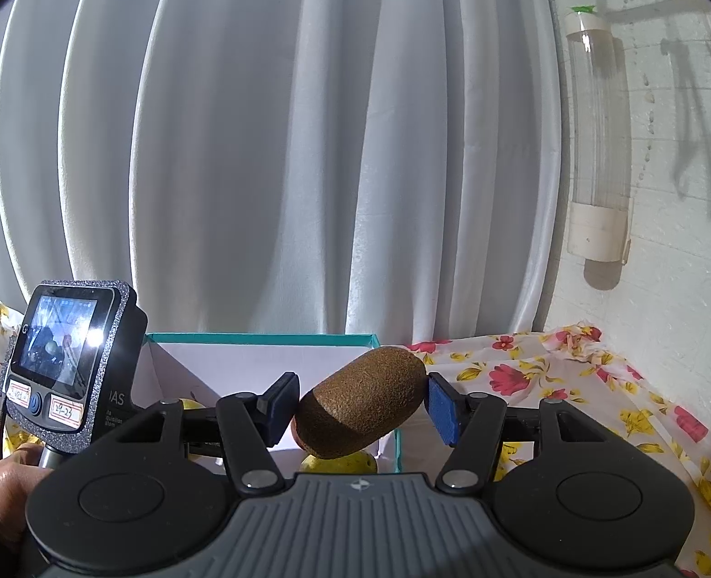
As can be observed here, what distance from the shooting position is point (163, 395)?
0.392m

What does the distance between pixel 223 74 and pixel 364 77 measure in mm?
205

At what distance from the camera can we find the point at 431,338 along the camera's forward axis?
23.03 inches

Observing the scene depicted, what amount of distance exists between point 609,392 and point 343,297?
0.456 m

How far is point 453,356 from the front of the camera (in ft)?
1.732

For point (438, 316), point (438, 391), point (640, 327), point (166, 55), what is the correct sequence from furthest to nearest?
1. point (438, 316)
2. point (640, 327)
3. point (166, 55)
4. point (438, 391)

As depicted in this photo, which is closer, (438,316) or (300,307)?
(300,307)

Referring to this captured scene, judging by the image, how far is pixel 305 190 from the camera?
1.547ft

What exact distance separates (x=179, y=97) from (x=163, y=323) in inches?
13.34

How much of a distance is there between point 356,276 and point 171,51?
44.6 cm

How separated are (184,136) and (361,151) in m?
0.258

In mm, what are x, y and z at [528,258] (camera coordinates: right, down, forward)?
(331, -61, 592)

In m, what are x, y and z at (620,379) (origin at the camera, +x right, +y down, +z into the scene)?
(0.415, 0.138, 0.400)

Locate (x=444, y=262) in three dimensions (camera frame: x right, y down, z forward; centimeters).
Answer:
(14.5, -4.3, 54.5)

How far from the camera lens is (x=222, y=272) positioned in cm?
48.6

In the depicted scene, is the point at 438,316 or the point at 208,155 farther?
the point at 438,316

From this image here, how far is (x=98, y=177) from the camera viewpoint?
373mm

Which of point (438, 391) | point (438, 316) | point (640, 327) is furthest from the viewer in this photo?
point (438, 316)

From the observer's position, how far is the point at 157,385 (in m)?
0.380

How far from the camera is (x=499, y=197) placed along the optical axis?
541mm

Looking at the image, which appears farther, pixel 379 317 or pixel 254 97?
pixel 379 317

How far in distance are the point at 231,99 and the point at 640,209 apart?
0.624 m

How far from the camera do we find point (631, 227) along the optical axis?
39.4cm
